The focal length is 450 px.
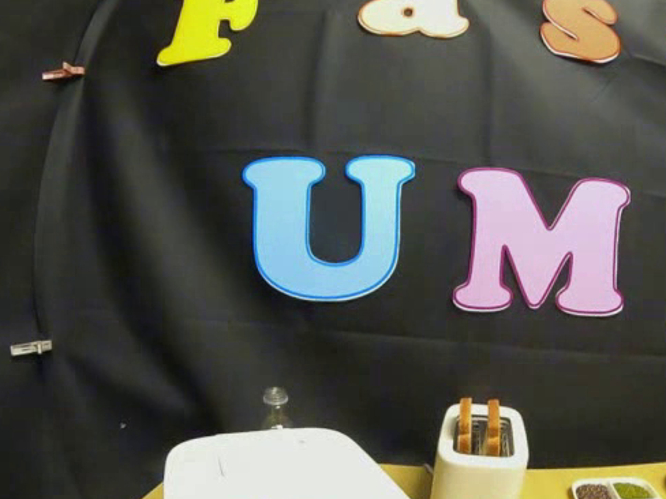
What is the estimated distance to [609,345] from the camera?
2.275ft

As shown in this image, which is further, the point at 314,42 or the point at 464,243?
the point at 314,42

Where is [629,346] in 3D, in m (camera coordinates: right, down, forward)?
(0.574, 0.192, 0.683)

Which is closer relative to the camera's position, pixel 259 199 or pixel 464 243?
pixel 464 243

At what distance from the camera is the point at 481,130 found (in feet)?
2.578

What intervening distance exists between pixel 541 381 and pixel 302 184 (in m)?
0.629

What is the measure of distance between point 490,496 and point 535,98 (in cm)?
80.4

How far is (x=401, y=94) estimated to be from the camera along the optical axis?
82.2 cm

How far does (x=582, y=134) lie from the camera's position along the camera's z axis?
74.2cm

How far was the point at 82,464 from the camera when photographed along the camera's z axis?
789mm

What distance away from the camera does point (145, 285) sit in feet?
2.840

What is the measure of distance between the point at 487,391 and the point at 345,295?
13.50 inches

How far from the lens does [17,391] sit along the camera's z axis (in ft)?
2.376

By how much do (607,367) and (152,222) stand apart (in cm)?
97.8

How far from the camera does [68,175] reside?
89.1 cm

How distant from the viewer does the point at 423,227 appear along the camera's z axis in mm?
800

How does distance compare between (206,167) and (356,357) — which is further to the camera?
(206,167)

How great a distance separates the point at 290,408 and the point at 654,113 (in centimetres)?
105.2

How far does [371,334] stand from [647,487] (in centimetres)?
62.5

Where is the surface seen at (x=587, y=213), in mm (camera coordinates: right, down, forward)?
(483, -97, 738)

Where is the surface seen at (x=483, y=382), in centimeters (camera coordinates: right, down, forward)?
(28.2, 27.6, 74.4)
